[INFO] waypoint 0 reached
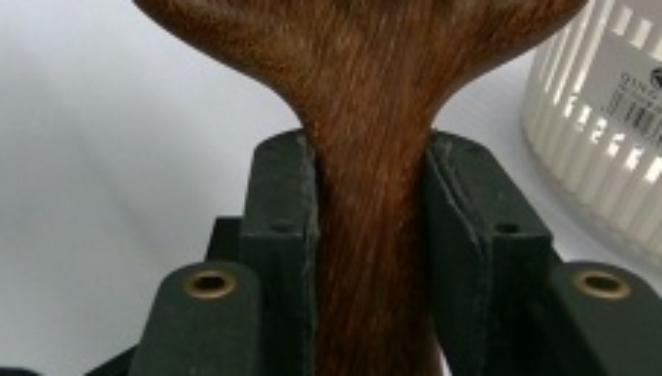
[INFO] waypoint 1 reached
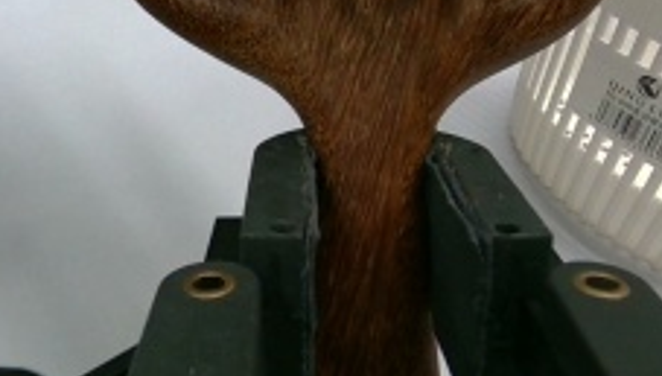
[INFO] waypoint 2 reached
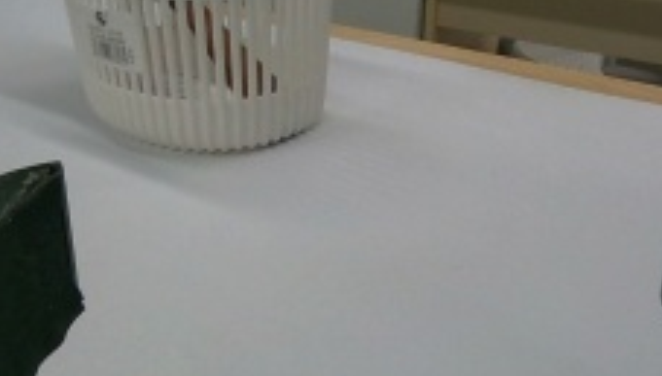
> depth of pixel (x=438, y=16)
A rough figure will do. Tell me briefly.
The camera sees pixel (x=438, y=16) at a depth of 155 centimeters.
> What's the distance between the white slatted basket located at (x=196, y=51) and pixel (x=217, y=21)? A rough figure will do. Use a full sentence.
A straight line from the white slatted basket located at (x=196, y=51) to pixel (x=217, y=21) would be 2 centimeters long.
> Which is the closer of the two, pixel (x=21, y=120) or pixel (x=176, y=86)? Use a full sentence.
From the camera's viewpoint, the closer of pixel (x=21, y=120) and pixel (x=176, y=86) is pixel (x=176, y=86).
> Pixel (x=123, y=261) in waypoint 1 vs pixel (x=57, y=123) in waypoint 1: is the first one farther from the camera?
No.
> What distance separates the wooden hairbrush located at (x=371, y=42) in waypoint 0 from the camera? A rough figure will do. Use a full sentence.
The photo places the wooden hairbrush located at (x=371, y=42) in waypoint 0 at a depth of 9 centimeters.
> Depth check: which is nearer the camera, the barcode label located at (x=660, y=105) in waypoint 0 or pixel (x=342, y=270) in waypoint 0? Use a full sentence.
Comparing the barcode label located at (x=660, y=105) in waypoint 0 with pixel (x=342, y=270) in waypoint 0, the nearer to the camera is pixel (x=342, y=270) in waypoint 0.
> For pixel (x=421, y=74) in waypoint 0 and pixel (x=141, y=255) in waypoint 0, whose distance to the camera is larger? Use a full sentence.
As for pixel (x=421, y=74) in waypoint 0 and pixel (x=141, y=255) in waypoint 0, the farther away is pixel (x=141, y=255) in waypoint 0.
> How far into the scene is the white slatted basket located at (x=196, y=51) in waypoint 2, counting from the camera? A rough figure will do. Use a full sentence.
The white slatted basket located at (x=196, y=51) in waypoint 2 appears at a camera distance of 30 centimeters.
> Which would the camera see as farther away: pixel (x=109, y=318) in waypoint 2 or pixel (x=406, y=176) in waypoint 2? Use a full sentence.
Of pixel (x=109, y=318) in waypoint 2 and pixel (x=406, y=176) in waypoint 2, the one farther from the camera is pixel (x=406, y=176) in waypoint 2.
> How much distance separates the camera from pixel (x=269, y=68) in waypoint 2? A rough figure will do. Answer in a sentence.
The distance from the camera to pixel (x=269, y=68) in waypoint 2 comes out to 31 centimeters.
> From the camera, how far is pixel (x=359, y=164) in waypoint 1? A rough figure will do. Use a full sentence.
From where the picture was taken, pixel (x=359, y=164) in waypoint 1 is about 9 centimeters away.
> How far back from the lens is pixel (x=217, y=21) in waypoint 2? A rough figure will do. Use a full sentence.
Pixel (x=217, y=21) in waypoint 2 appears at a camera distance of 29 centimeters.
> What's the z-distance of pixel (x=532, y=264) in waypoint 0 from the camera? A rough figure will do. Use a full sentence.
The camera is separated from pixel (x=532, y=264) in waypoint 0 by 7 centimeters.
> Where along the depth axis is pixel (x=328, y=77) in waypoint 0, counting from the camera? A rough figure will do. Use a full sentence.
The estimated depth of pixel (x=328, y=77) in waypoint 0 from the camera is 9 centimeters.
